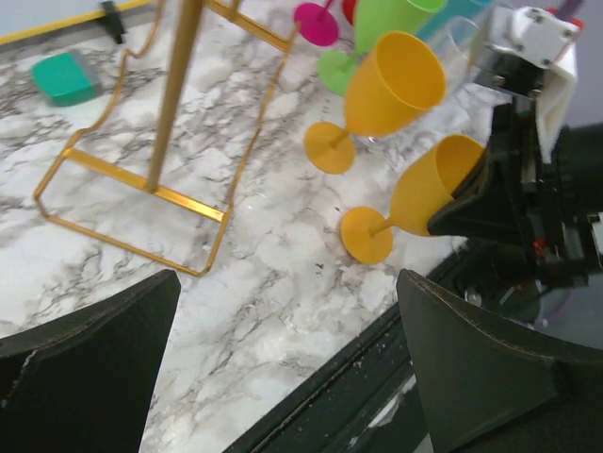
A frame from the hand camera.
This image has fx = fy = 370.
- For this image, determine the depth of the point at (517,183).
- Around 23.1 centimeters
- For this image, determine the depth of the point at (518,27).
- Around 18.4 centimeters
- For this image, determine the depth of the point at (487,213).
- Around 27.8 centimeters
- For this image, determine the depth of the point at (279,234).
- Around 42.8 centimeters
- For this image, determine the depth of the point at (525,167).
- Around 21.7 centimeters
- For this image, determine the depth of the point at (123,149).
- Around 38.1 centimeters
